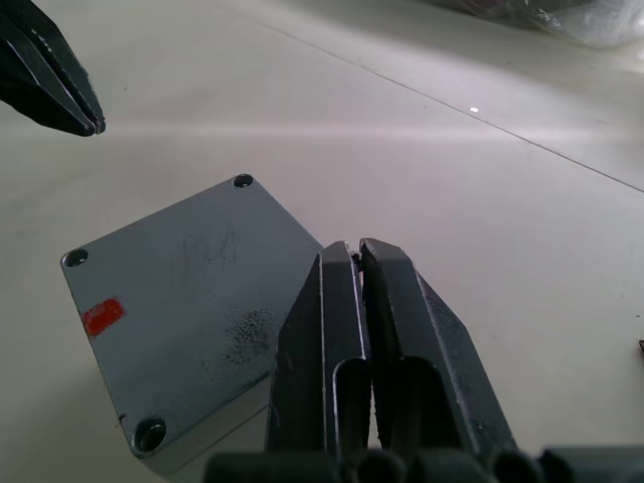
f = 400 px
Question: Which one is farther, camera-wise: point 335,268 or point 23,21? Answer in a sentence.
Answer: Of point 335,268 and point 23,21, the one with the larger depth is point 23,21.

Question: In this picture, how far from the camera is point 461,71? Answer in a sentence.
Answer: Measured from the camera, point 461,71 is 12.8 in away.

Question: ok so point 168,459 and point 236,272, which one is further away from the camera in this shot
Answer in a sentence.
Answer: From the camera's viewpoint, the farther of point 168,459 and point 236,272 is point 236,272.

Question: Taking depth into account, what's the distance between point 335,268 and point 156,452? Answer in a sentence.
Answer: The distance from point 335,268 to point 156,452 is 2.3 in.

